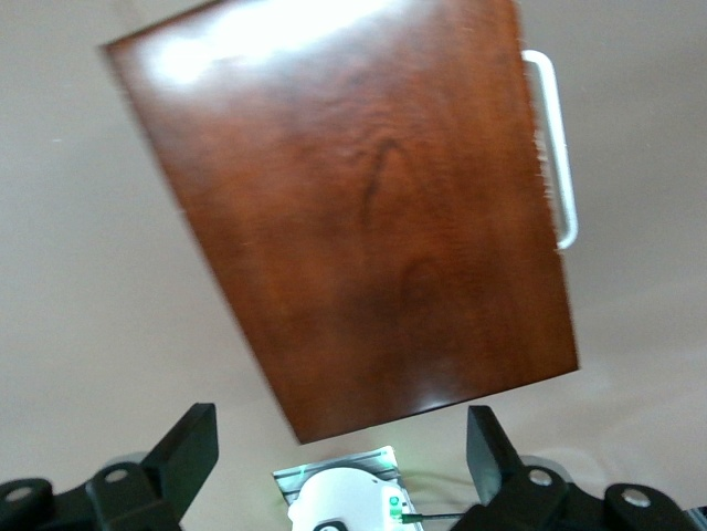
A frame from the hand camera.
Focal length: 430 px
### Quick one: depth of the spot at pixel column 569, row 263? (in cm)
It's 54.3 cm away.

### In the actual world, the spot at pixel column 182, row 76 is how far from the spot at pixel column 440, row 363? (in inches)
Best guess: 11.1 in.

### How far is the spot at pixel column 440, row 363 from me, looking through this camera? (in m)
I'd estimate 0.354 m.

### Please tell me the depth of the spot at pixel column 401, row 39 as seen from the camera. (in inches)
10.5 in or so.

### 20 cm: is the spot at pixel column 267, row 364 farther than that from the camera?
yes

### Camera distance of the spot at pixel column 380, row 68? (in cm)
The camera is 27.3 cm from the spot at pixel column 380, row 68.

